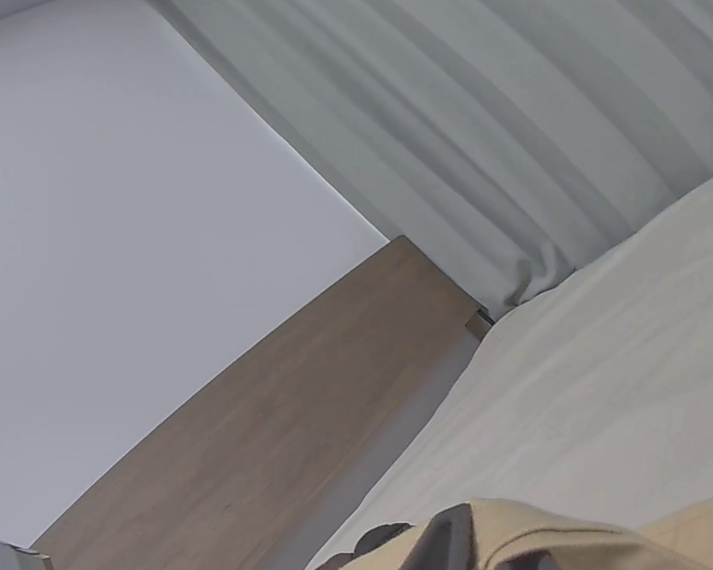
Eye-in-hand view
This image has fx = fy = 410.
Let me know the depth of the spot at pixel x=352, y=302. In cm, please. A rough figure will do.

Approximately 130 cm.

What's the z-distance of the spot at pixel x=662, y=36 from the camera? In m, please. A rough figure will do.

Approximately 0.63 m.

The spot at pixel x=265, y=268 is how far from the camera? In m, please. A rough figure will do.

Approximately 1.35 m.

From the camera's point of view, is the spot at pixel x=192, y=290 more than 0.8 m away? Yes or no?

Yes.

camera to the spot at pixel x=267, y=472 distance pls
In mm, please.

Approximately 988 mm.

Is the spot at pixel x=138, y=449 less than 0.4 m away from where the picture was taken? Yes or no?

No.

